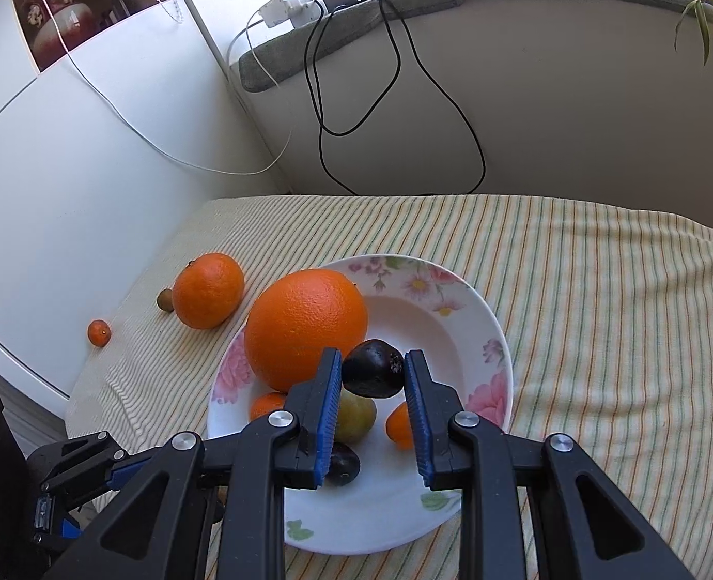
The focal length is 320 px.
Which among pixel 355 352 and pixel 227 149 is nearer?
pixel 355 352

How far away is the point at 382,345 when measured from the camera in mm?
120

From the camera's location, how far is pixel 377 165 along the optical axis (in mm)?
503

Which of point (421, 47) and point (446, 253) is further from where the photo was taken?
point (421, 47)

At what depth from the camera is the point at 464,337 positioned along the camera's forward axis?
0.16 metres

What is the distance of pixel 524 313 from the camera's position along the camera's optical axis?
17.5 cm

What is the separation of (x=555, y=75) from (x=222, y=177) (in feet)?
1.84

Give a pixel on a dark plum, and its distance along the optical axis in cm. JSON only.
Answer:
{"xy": [373, 369], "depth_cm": 11.3}

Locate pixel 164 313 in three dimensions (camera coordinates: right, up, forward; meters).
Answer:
(-0.229, -0.029, 0.328)

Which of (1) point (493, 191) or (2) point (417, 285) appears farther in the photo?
(1) point (493, 191)

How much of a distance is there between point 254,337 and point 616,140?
449 millimetres

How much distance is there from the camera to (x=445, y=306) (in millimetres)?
172

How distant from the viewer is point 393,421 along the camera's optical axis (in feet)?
0.47

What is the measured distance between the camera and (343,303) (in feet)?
0.54

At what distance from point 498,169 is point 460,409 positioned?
42.2cm

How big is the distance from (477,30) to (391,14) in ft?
0.35

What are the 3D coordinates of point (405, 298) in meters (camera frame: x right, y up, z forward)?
(0.030, -0.005, 0.192)

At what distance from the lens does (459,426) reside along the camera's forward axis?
7.5cm
